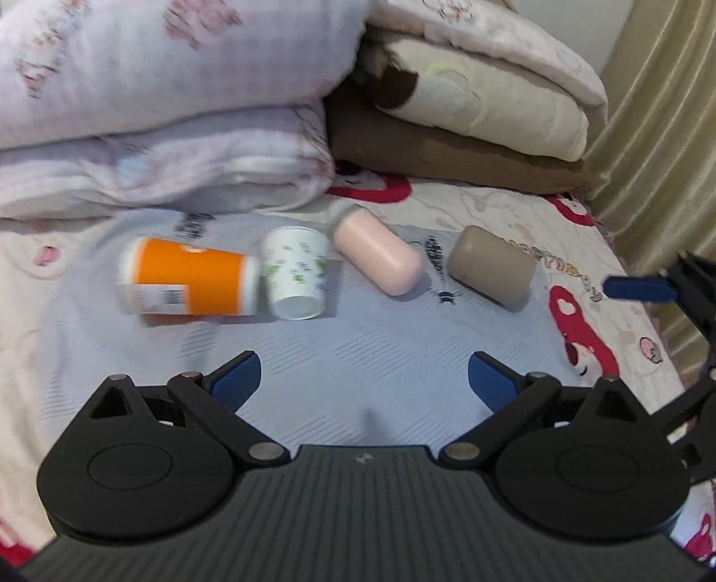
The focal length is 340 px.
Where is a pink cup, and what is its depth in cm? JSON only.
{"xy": [381, 258], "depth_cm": 37.5}
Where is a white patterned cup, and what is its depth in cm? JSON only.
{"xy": [298, 278], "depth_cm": 31.8}
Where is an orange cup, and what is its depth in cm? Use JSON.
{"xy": [188, 282], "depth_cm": 27.5}
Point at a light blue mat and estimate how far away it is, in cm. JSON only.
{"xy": [358, 358], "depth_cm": 33.8}
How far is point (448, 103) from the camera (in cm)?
47.2
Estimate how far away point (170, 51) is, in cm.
24.5
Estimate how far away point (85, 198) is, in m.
0.330
